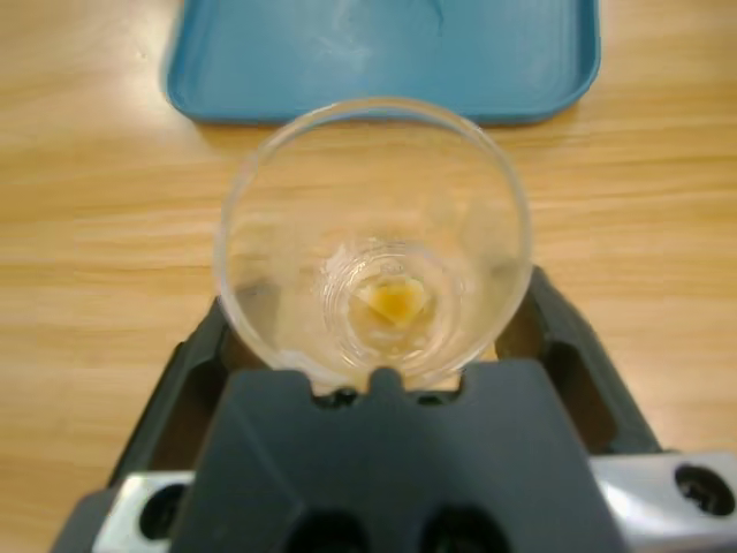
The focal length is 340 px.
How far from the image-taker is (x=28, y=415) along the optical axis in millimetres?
188

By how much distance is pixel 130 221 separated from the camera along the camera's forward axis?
0.657 ft

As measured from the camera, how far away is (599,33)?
0.17 m

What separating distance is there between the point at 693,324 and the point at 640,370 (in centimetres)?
3.1

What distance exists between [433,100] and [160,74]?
0.583 feet

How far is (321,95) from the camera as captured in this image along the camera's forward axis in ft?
0.63

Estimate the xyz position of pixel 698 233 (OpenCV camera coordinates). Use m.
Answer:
(0.145, -0.029, 0.151)

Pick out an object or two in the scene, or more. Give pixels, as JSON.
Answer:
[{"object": "clear glass cup", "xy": [375, 236]}]

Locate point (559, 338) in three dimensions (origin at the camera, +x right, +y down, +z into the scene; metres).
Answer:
(0.042, 0.009, 0.078)

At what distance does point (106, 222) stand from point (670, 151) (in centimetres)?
30.5

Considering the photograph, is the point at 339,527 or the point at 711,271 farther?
the point at 711,271

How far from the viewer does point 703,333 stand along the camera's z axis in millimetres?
143

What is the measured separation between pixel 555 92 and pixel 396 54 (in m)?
0.09

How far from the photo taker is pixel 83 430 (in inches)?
7.10

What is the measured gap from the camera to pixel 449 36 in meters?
0.19

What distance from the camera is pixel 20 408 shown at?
18.9cm

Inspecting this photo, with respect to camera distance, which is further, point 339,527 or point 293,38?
point 293,38
